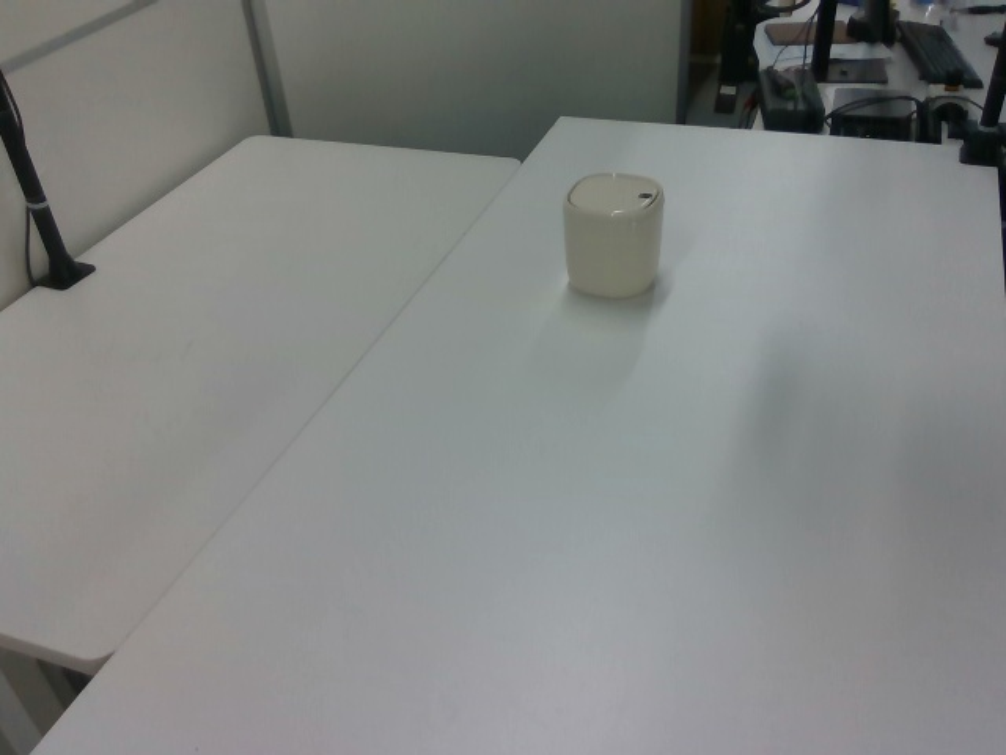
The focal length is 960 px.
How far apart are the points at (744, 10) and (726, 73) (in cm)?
6.3
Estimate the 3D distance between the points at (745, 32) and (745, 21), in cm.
3.1
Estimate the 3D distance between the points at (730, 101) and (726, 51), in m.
0.065
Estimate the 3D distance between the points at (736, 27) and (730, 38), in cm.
1.2
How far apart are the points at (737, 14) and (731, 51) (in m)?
0.040
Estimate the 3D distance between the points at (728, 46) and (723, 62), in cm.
1.6
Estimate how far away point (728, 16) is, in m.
1.010
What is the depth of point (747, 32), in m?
0.966
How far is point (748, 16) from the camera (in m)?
0.984
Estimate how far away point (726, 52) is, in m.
0.982
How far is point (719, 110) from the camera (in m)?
1.049
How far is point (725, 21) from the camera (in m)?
1.011
